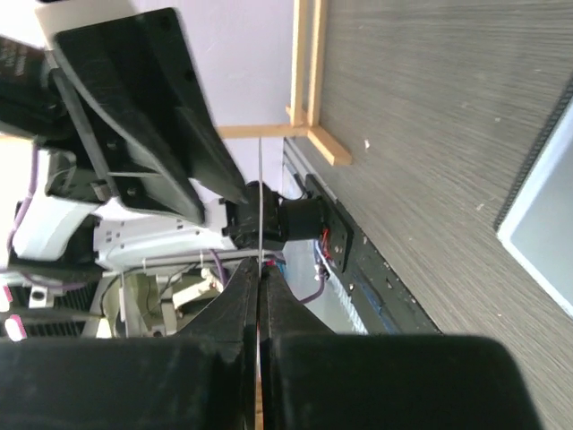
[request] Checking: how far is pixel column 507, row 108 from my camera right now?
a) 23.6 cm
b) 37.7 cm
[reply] a
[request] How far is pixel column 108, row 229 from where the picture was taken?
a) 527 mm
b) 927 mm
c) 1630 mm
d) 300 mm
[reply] a
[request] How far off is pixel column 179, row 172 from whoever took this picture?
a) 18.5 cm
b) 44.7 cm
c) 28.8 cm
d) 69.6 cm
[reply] a
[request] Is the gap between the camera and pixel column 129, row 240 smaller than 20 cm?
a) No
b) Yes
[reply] a
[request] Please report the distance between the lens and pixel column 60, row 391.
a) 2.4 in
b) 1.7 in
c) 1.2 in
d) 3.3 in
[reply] c
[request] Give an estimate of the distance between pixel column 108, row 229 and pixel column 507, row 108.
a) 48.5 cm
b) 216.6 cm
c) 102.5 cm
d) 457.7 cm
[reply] a
